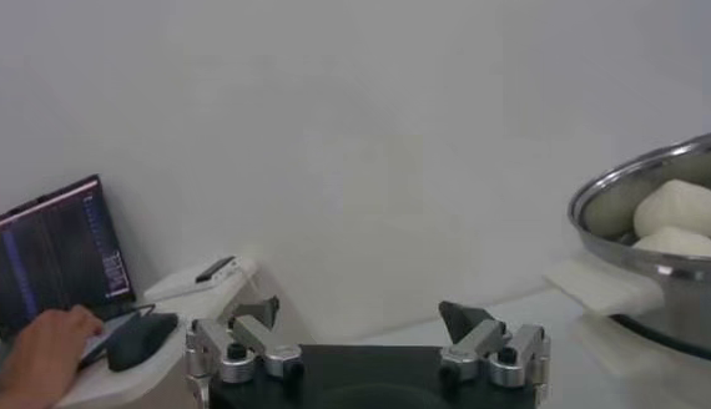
Along the camera's viewing axis, the surface at (x=333, y=227) is 71 cm out.
The distance between the lens and the surface at (x=180, y=294) is 68 cm.
Seen from the camera, the surface at (x=313, y=251) lies at a depth of 73 cm.
The estimated depth of the surface at (x=393, y=293) from the camera is 72 cm.
The z-distance from the camera to the surface at (x=186, y=200) is 75 cm.
